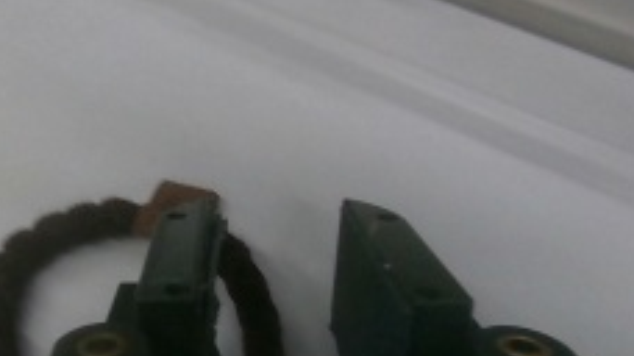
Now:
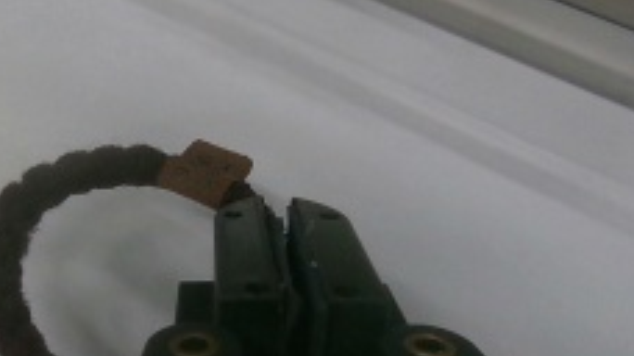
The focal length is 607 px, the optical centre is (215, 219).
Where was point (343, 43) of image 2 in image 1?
[331, 18]
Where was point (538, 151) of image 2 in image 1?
[550, 128]
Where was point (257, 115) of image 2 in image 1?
[236, 98]
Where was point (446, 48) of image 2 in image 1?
[445, 20]
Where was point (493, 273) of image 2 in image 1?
[502, 265]
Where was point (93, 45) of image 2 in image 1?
[60, 30]
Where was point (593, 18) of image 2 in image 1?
out of view
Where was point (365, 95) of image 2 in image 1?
[356, 73]
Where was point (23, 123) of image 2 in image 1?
out of view
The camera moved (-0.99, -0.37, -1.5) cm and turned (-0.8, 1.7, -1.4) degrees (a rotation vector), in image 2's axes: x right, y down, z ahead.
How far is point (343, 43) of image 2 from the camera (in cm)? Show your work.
In image 1: (331, 18)
Lens distortion: small
With the camera's turn undone = (331, 18) rotated by (0.8, -1.7, 1.4) degrees = (318, 12)
Disparity in y = 12 − 43 = -31 px
Pixels from centre = 12 − 219 = -207 px
Depth = (focal length × move down − pixels from centre × move ahead) / disparity = (607 × (-0.37) − (-207) × (-1.5)) / (-31) = (-224.59 − 310.5) / (-31) = -535.09 / (-31) = 17.3 cm
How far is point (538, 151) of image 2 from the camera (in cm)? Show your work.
In image 1: (550, 128)
Lens distortion: small
With the camera's turn undone = (550, 128) rotated by (0.8, -1.7, 1.4) degrees = (530, 129)
Disparity in y = 129 − 151 = -22 px
Pixels from centre = 129 − 219 = -90 px
Depth = (focal length × move down − pixels from centre × move ahead) / disparity = (607 × (-0.37) − (-90) × (-1.5)) / (-22) = (-224.59 − 135) / (-22) = -359.59 / (-22) = 16.3 cm
